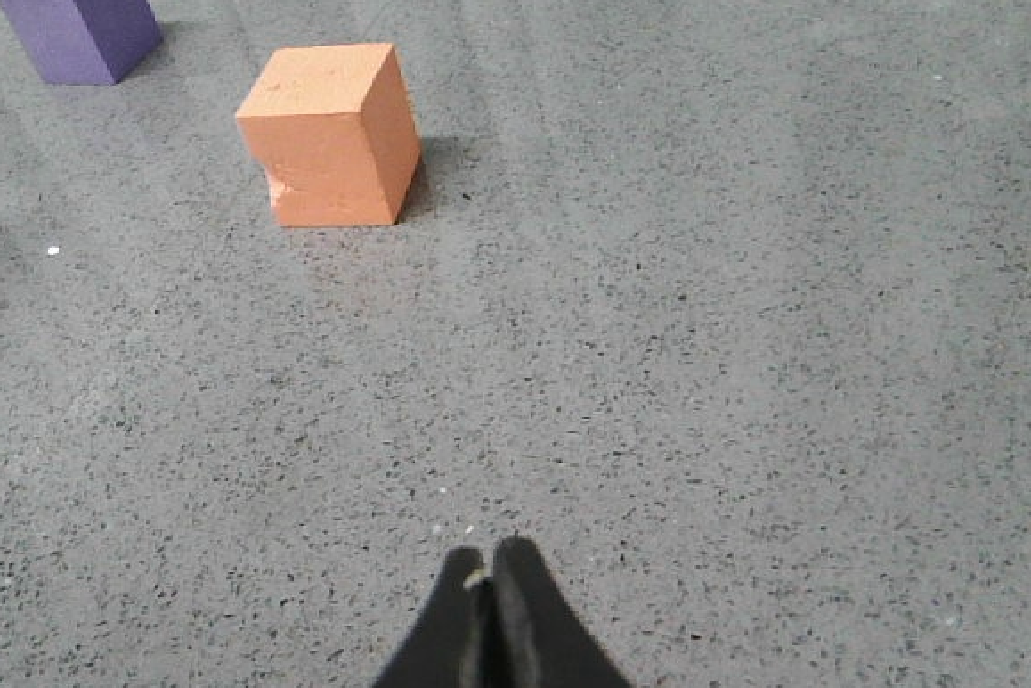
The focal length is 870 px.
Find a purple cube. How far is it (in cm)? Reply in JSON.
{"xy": [84, 22], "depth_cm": 54.2}
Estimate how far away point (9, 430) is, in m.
0.366
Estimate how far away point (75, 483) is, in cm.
34.0
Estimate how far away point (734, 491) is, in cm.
29.1
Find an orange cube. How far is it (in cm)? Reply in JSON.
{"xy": [324, 120], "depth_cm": 38.2}
